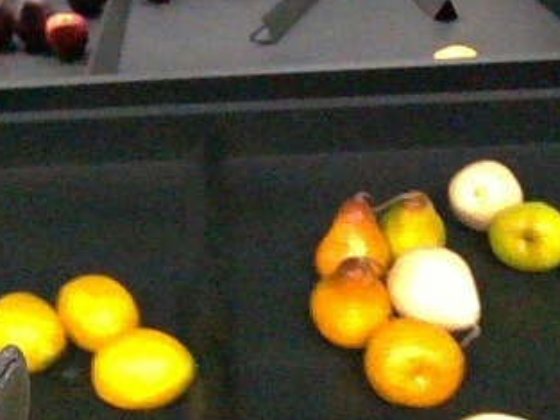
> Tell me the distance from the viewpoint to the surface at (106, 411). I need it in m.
Looks like 0.60 metres.
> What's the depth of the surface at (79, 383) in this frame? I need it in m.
0.63 metres, roughly.
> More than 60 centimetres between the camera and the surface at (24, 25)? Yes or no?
Yes.
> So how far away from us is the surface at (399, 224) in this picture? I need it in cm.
About 74 centimetres.
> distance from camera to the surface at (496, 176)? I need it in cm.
Roughly 81 centimetres.
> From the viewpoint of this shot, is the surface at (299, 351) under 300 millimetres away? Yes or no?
No.
